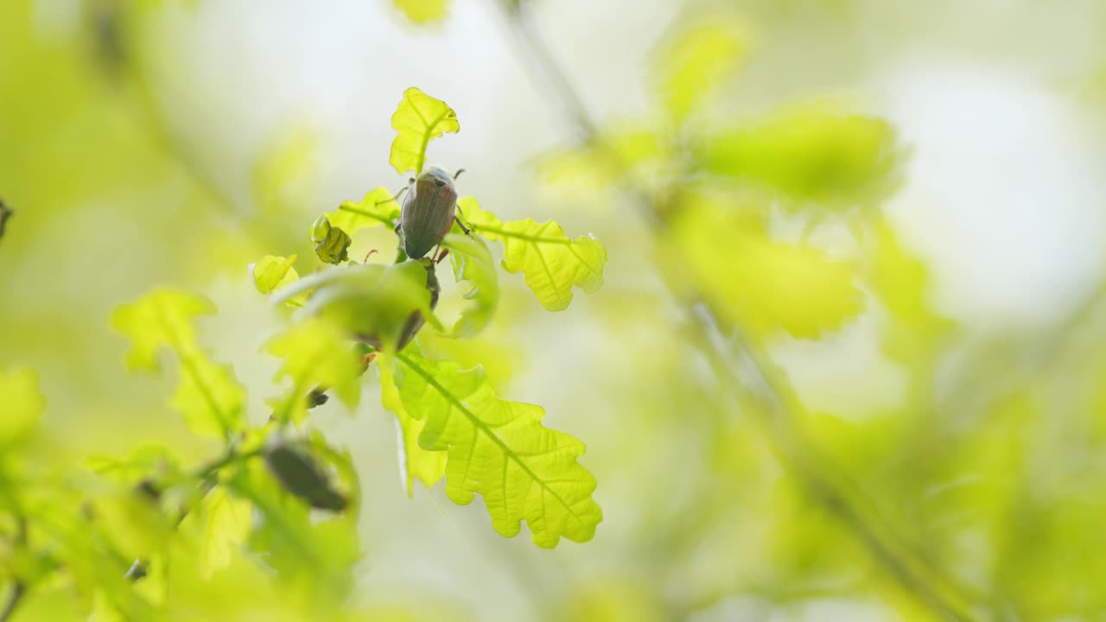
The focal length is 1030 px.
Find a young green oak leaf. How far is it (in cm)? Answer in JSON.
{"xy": [498, 452], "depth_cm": 25.9}
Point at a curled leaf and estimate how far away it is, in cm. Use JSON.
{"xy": [479, 280], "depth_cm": 23.7}
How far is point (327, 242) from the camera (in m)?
0.262
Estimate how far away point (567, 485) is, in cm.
25.8
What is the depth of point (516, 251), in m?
0.273
